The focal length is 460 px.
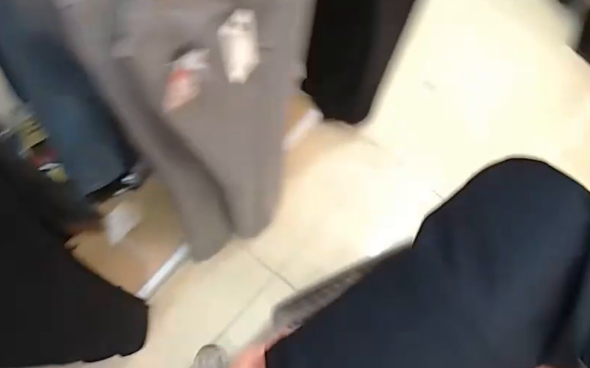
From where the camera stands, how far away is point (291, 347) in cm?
32.4

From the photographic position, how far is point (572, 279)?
23.6 centimetres

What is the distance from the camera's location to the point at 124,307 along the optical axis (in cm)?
121.3

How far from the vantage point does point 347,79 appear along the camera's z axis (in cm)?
139.0

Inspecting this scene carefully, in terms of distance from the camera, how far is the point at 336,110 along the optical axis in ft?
5.052
